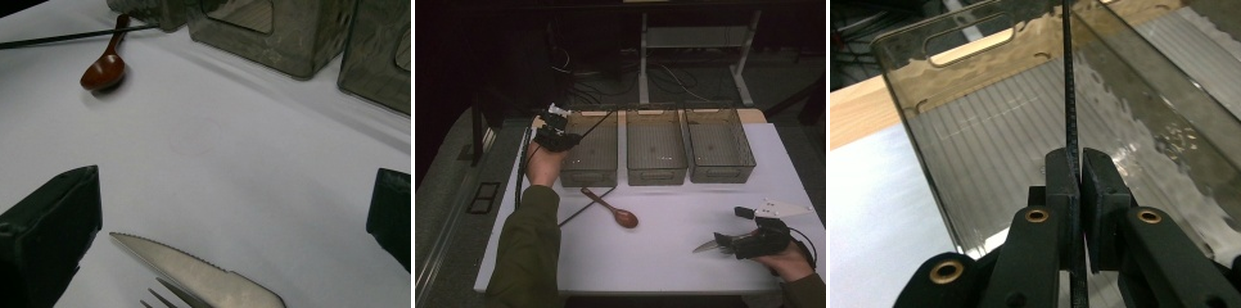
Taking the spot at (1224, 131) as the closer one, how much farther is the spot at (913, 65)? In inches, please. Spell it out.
Three inches.
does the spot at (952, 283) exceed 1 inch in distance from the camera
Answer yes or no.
Yes.
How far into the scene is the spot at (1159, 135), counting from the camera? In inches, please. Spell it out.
Eight inches.
